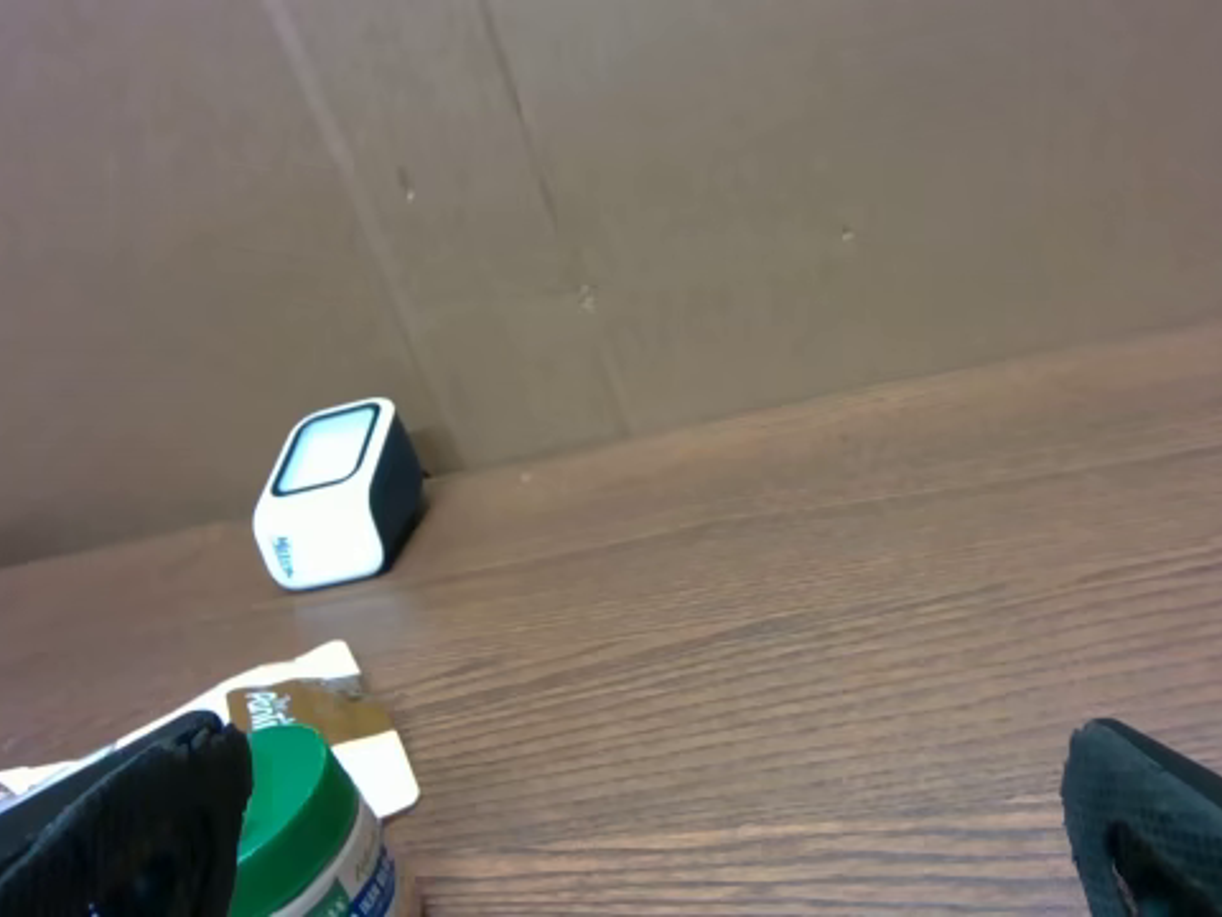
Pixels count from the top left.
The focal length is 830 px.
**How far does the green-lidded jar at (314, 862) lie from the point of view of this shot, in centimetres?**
25.3 cm

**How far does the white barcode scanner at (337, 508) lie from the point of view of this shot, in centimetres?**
54.7 cm

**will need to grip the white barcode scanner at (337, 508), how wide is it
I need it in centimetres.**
11.8 cm

